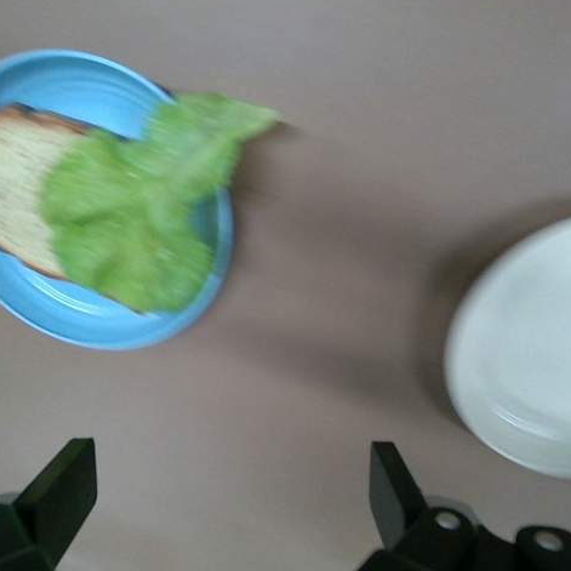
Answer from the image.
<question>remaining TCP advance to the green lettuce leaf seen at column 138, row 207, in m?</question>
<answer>0.117 meters</answer>
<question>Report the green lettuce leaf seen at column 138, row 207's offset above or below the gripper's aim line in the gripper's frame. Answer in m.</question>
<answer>0.089 meters up</answer>
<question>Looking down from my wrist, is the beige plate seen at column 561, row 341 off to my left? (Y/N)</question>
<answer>N</answer>
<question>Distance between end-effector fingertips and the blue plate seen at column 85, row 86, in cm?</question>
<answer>24.7 centimeters</answer>
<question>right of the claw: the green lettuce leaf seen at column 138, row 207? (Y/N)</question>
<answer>N</answer>
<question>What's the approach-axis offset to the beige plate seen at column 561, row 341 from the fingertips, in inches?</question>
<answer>5.7 inches</answer>
